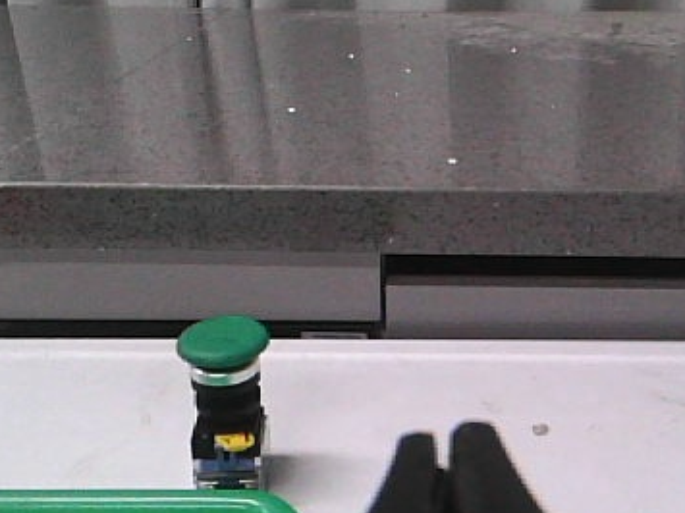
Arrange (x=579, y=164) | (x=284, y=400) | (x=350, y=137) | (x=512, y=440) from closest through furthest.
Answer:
(x=512, y=440), (x=284, y=400), (x=579, y=164), (x=350, y=137)

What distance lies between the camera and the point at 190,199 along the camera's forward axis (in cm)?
53.2

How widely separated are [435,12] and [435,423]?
0.693 metres

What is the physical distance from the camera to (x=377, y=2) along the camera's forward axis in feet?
3.713

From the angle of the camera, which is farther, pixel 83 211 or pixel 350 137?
pixel 350 137

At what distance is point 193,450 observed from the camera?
16.63 inches

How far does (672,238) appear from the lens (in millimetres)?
512

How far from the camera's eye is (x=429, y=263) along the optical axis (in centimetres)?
55.8

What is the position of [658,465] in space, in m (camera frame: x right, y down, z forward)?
(0.150, 0.099, 0.441)

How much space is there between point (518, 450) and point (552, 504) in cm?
4.2

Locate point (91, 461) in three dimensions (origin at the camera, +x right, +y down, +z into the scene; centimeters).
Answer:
(-11.8, 9.7, 46.8)

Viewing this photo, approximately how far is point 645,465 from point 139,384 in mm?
269

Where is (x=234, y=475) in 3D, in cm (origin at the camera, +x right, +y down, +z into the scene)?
(-4.6, 9.4, 41.8)

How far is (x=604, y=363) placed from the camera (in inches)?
20.76

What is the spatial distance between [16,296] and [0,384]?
0.070m

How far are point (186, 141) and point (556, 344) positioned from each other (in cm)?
26.3

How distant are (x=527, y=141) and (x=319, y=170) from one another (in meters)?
0.140

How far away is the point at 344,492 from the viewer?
0.436 metres

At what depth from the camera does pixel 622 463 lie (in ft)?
1.458

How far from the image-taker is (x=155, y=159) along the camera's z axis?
579 mm

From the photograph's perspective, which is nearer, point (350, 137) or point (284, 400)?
point (284, 400)

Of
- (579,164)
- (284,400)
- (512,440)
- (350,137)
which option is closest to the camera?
(512,440)
